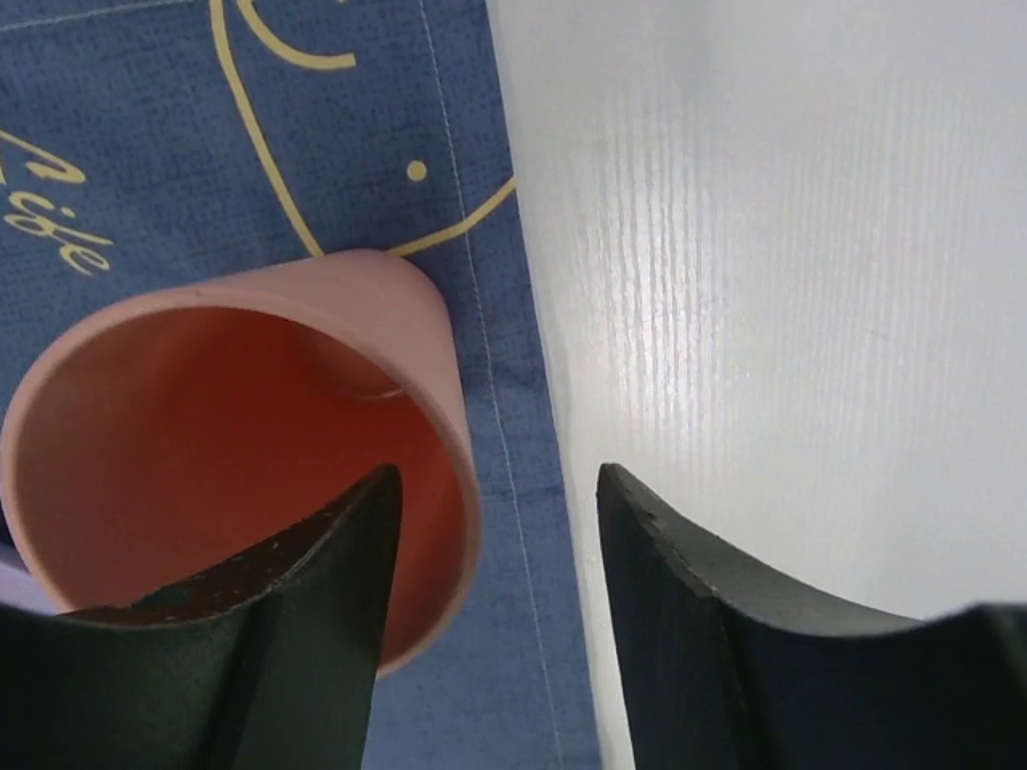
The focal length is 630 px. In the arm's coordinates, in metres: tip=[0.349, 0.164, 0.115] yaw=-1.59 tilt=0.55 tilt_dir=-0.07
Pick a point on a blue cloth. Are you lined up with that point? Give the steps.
Blue cloth: at (190, 140)
Going straight down, the gripper lands at: (492, 365)
Error right in the picture ≈ -0.101 m
Error up in the picture ≈ 0.078 m
Picture right, in the arm's axes = (cos(yaw), sin(yaw)) = (cos(-1.59), sin(-1.59)) = (-0.019, -1.000)
Picture up, in the arm's axes = (-sin(yaw), cos(yaw)) = (1.000, -0.019)
Move = error right × picture right + error up × picture up = -0.101 × (-0.019, -1.000) + 0.078 × (1.000, -0.019) = (0.080, 0.100) m
New position = tip + move = (0.349, 0.164) + (0.080, 0.100) = (0.429, 0.264) m
Length of the move = √(0.080² + 0.100²) = 0.128 m
Lined up (within 0.02 m)? 0.128 ≥ 0.02, so no
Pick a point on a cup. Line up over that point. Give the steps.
Cup: at (194, 417)
Going straight down, the gripper lands at: (492, 365)
Error right in the picture ≈ -0.080 m
Error up in the picture ≈ 0.005 m, ignoring height (the point only appears below the landing spot because of the viewpoint)
Picture right, in the arm's axes = (cos(yaw), sin(yaw)) = (cos(-1.59), sin(-1.59)) = (-0.019, -1.000)
Picture up, in the arm's axes = (-sin(yaw), cos(yaw)) = (1.000, -0.019)
Move = error right × picture right + error up × picture up = -0.080 × (-0.019, -1.000) + 0.005 × (1.000, -0.019) = (0.007, 0.080) m
New position = tip + move = (0.349, 0.164) + (0.007, 0.080) = (0.356, 0.244) m
Length of the move = √(0.007² + 0.080²) = 0.080 m
Already lined up (within 0.02 m)? 0.080 ≥ 0.02, so no
